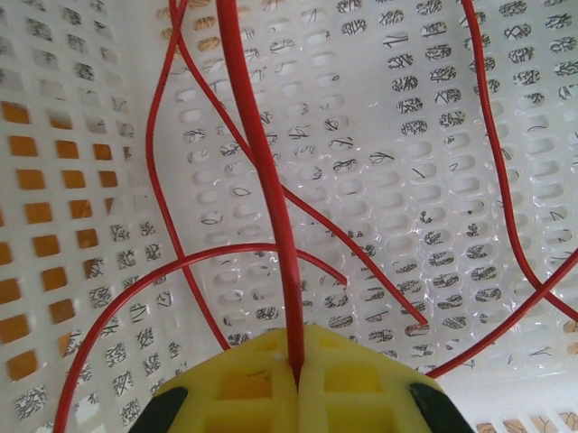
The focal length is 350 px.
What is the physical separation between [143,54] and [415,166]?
0.128m

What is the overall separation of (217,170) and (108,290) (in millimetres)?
68

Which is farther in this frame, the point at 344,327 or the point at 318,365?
the point at 344,327

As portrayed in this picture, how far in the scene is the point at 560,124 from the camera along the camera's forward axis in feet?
0.463

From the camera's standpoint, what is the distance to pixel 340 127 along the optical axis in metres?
0.151

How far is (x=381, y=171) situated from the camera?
0.492ft

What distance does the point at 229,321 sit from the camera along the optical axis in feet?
0.520

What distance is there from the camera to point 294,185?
0.154 metres

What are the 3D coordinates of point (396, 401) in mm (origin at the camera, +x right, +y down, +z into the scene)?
(18, 31, 59)

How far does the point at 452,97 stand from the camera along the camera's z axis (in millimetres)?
145

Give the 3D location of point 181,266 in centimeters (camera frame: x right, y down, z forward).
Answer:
(-4.7, 2.1, 15.0)

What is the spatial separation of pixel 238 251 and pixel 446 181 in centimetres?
9.4

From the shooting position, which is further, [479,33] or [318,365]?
[479,33]

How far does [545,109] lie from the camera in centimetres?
14.1

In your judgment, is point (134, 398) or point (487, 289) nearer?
point (134, 398)

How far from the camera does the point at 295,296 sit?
68 mm

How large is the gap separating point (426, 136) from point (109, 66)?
13.2cm

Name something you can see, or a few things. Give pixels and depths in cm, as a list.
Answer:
- white basket [506, 135]: 14.4 cm
